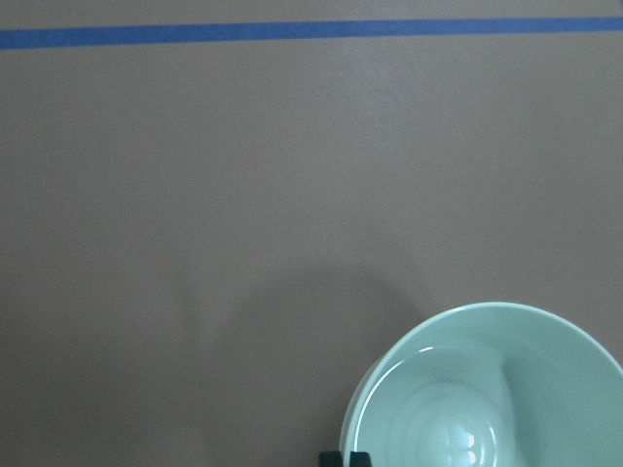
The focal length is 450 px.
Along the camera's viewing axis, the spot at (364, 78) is 252 mm out.
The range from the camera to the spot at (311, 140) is 238 mm.
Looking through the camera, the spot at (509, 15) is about 282 mm away.
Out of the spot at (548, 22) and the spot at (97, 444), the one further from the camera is the spot at (548, 22).
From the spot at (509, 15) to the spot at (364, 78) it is 111 mm.
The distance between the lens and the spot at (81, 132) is 215 mm.
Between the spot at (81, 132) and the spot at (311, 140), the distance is 112 mm.
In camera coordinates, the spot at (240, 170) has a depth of 227 mm.
